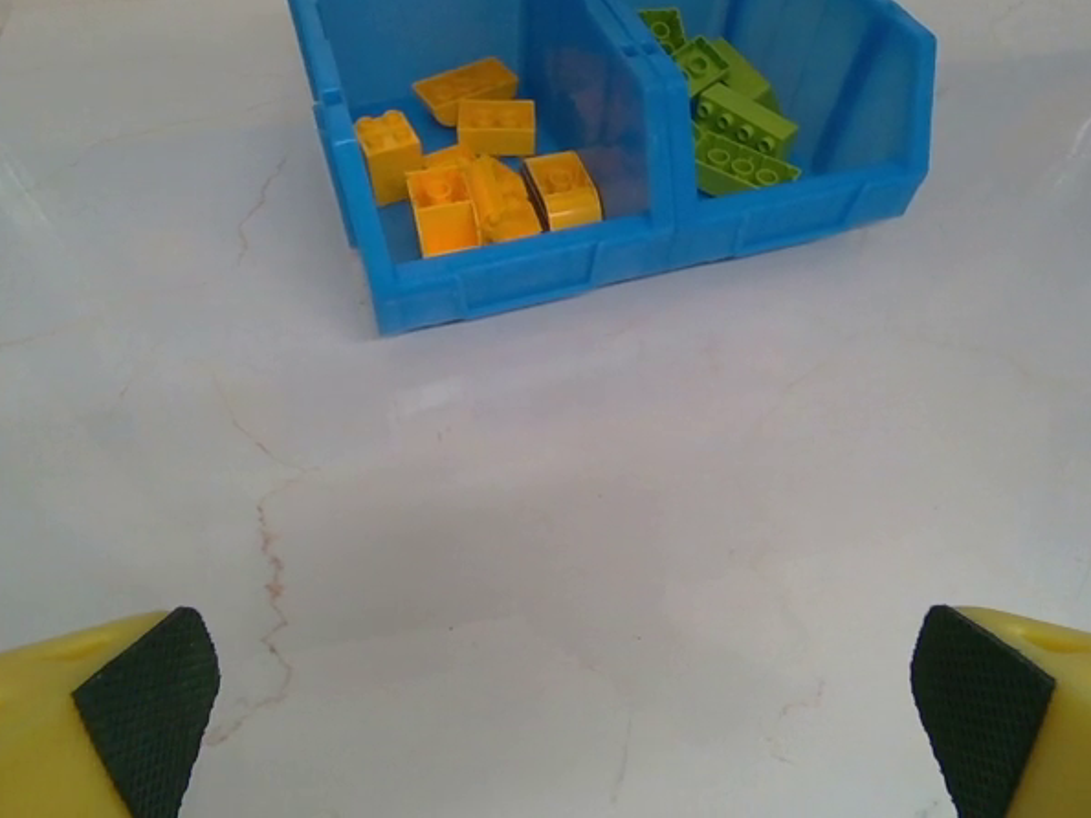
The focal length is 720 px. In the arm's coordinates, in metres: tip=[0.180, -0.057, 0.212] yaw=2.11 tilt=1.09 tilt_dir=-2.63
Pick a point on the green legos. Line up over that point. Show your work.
Green legos: pixel (723, 101)
Going straight down, the gripper lands at: (532, 812)
Error right in the picture: about 0.116 m
Error up in the picture: about 0.387 m
Picture right, in the arm's axes = (cos(yaw), sin(yaw)) = (cos(2.11), sin(2.11)) = (-0.513, 0.858)
Picture up, in the arm's axes = (-sin(yaw), cos(yaw)) = (-0.858, -0.513)
Move = error right * picture right + error up * picture up = 0.116 * (-0.513, 0.858) + 0.387 * (-0.858, -0.513) = (-0.392, -0.099) m
Target = tip + move = (0.180, -0.057) + (-0.392, -0.099) = (-0.212, -0.156) m
Length of the move = sqrt((-0.392)^2 + (-0.099)^2) = 0.404 m
Lined up already (within 0.02 m)? 0.404 >= 0.02, so no
